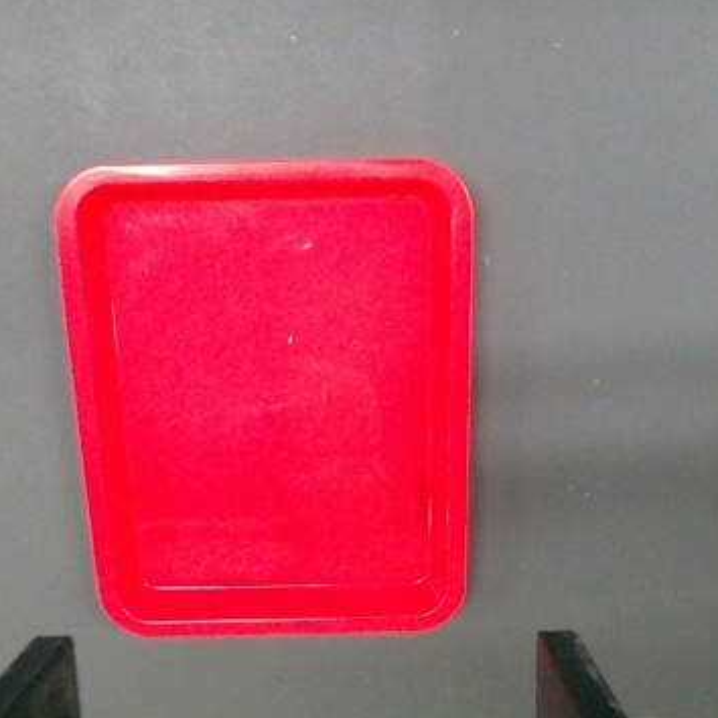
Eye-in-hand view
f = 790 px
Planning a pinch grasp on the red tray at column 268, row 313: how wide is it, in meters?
roughly 0.268 meters
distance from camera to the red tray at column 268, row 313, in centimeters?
roughly 53.9 centimeters
